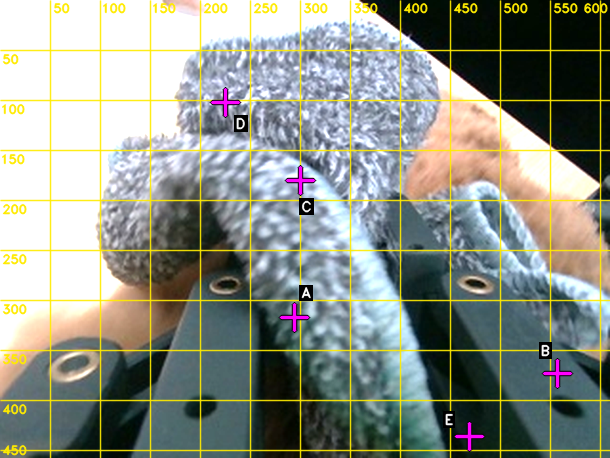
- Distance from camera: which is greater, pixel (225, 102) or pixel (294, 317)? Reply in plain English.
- In this photo, of pixel (225, 102) and pixel (294, 317), the more distant one is pixel (225, 102).
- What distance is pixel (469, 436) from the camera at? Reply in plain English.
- From where the picture was taken, pixel (469, 436) is about 62mm away.
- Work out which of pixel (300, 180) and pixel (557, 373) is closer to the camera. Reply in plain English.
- Of pixel (300, 180) and pixel (557, 373), the lower depth value goes to pixel (557, 373).
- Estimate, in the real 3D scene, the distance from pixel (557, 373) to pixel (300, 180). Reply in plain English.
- Measured in 3D, the distance from pixel (557, 373) to pixel (300, 180) is 50mm.
